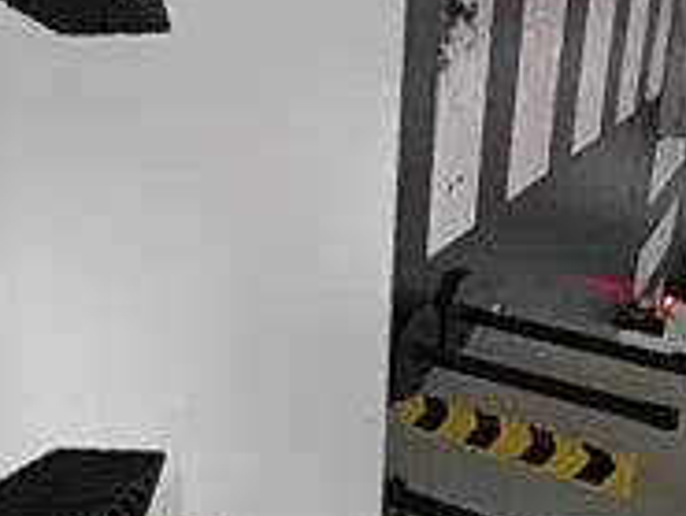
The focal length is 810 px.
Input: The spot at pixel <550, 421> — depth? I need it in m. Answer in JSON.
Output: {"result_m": 2.62}
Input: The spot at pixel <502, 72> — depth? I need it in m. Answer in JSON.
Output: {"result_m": 2.91}
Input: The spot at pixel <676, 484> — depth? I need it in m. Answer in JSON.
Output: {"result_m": 2.32}
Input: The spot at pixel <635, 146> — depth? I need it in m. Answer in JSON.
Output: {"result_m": 5.47}
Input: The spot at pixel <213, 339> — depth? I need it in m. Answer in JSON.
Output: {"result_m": 0.50}
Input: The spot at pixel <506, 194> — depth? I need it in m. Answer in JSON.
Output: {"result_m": 3.23}
